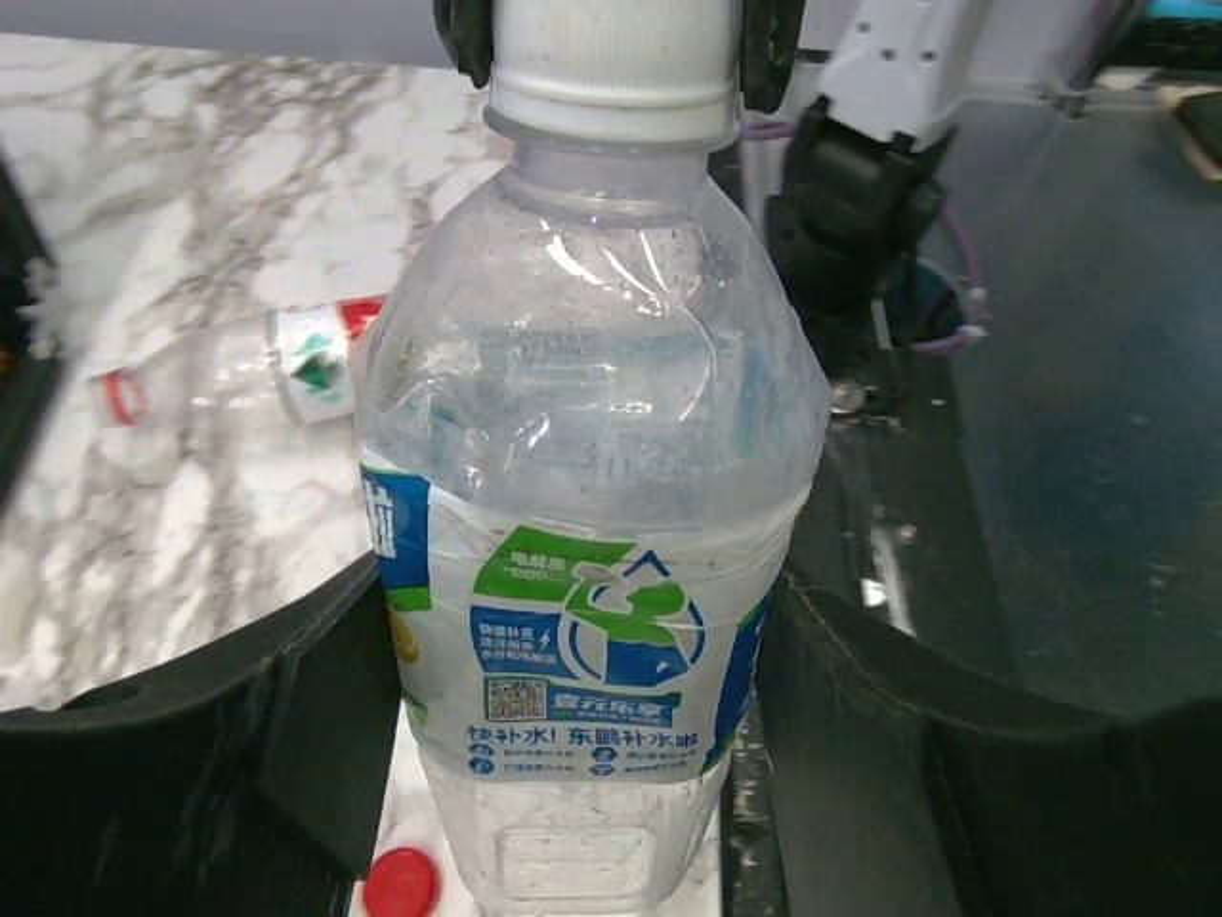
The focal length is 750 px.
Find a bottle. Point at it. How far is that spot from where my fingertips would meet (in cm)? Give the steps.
Where the fingertips would meet: pixel (584, 562), depth ≈ 14.9 cm
Bottle: pixel (592, 478), depth ≈ 9.1 cm
Ahead = object depth - fingertip depth = 9.1 - 14.9 = -5.8 cm
Right of the fingertips ≈ 0.4 cm
Down from the fingertips ≈ -1.7 cm
Total distance = √(ahead² + right² + down²) = √((-5.8)² + 0.4² + (-1.7)²) = 6.1 cm
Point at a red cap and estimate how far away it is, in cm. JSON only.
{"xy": [400, 883], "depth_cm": 31.1}
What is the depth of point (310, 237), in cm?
52.4
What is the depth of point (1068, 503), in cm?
44.5
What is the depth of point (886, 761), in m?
0.072
